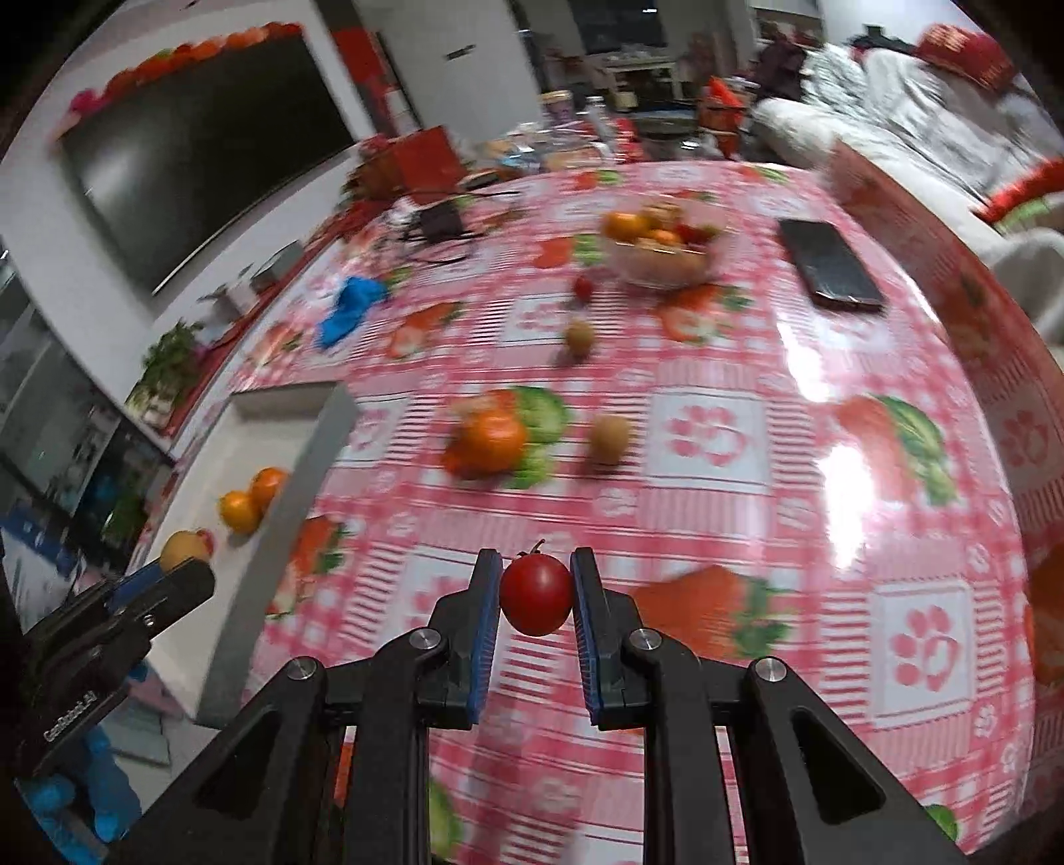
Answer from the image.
Operator: A robot ignoring depth compares the image sizes of the red cherry tomato at [537, 583] and the brown ball at [611, 430]. Would it overestimate or underestimate the true size of the red cherry tomato at [537, 583] relative to the brown ball at [611, 430]?
Robot: Overestimate
Operator: Drawing a vertical line through the brown ball at [611, 430], how many of the phone at [836, 277] and the brown ball at [611, 430] lie strictly to its left in the picture: none or one?
Robot: None
Operator: Is `depth(the phone at [836, 277]) - depth(the red cherry tomato at [537, 583])` negative or positive?
Robot: Positive
Operator: If the brown ball at [611, 430] should be pushed away from the phone at [836, 277], do the fingers go on its right or left side in the camera image?
Robot: Right
